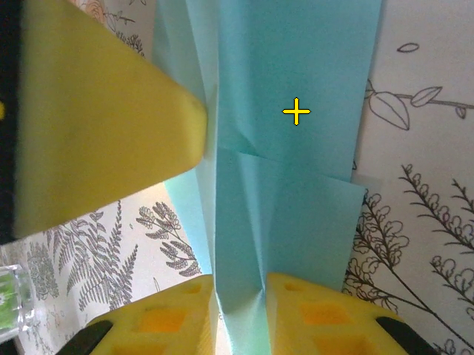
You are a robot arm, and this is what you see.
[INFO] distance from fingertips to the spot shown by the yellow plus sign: 57 mm.
